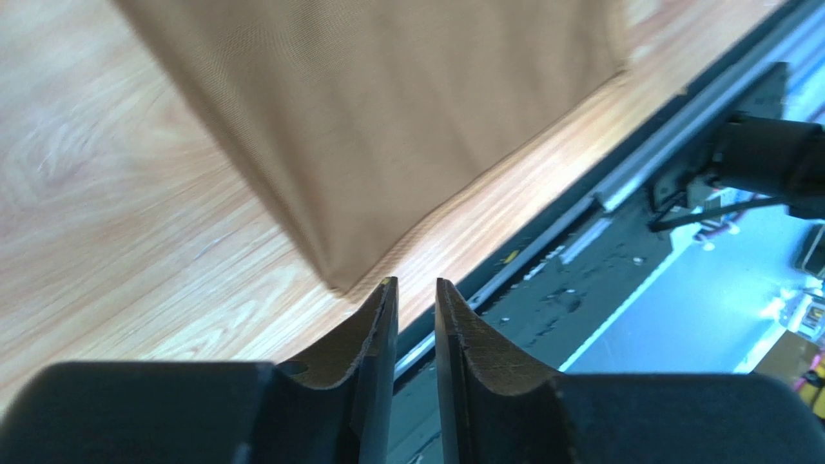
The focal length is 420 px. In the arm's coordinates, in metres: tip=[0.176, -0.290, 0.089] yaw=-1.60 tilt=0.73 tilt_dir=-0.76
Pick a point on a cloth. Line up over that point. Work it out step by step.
Cloth: pixel (365, 98)
Spot straight below the gripper: (336, 225)
Gap right in the image ~ 0.017 m
Gap up in the image ~ 0.062 m
Image right, in the arm's axes = (cos(yaw), sin(yaw)) = (cos(-1.60), sin(-1.60)) = (-0.029, -1.000)
Image up, in the arm's axes = (-sin(yaw), cos(yaw)) = (1.000, -0.029)
Move = gap right * image right + gap up * image up = 0.017 * (-0.029, -1.000) + 0.062 * (1.000, -0.029) = (0.062, -0.019) m
Goal = tip + move = (0.176, -0.290) + (0.062, -0.019) = (0.238, -0.309) m
Distance to move = sqrt(0.062**2 + (-0.019)**2) = 0.065 m
Lined up before moving (within 0.02 m)? 0.065 >= 0.02, so no
